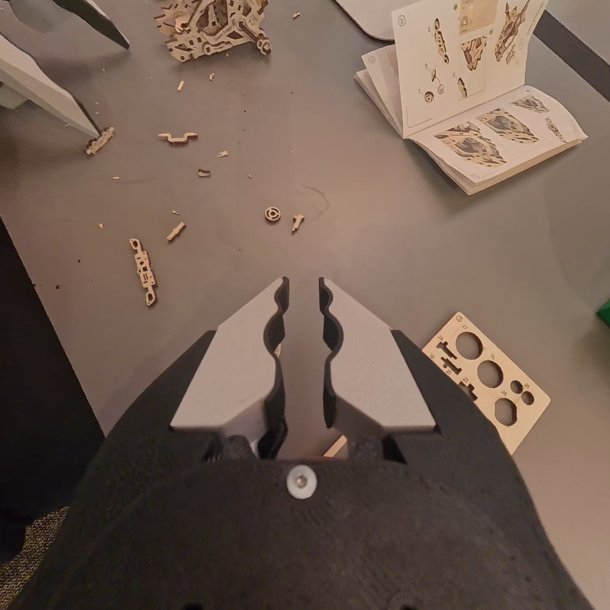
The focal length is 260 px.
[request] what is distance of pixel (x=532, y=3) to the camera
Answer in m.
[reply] 0.233 meters
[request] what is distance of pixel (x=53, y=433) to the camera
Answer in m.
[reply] 0.199 meters
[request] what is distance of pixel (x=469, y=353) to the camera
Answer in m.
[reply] 0.198 meters
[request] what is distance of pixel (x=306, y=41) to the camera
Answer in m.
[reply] 0.274 meters
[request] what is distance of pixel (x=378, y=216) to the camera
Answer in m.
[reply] 0.225 meters
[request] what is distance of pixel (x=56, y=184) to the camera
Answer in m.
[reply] 0.210 meters
